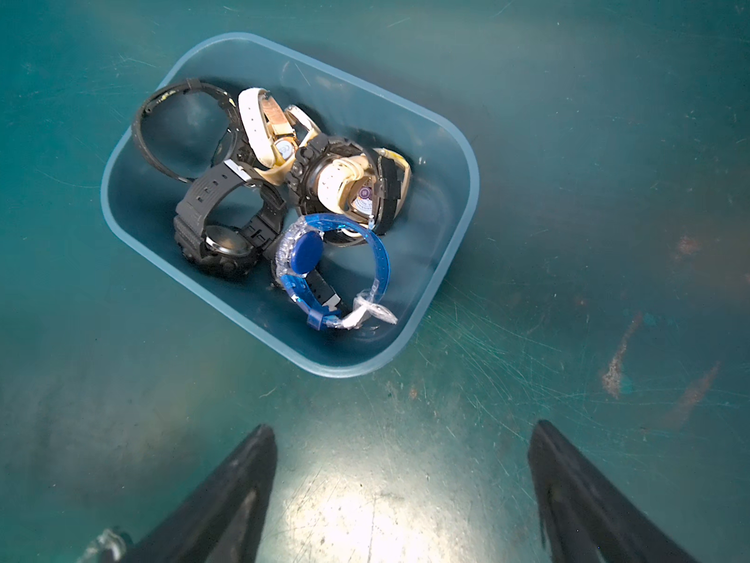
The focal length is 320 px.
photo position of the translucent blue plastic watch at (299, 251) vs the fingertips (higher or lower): higher
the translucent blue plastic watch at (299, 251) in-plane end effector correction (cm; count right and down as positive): -7, 0
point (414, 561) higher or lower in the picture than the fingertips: lower
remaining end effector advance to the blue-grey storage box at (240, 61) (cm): 24
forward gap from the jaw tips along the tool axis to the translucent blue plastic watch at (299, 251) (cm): 13
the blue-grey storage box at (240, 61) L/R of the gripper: left
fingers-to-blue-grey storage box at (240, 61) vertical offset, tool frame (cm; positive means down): -12
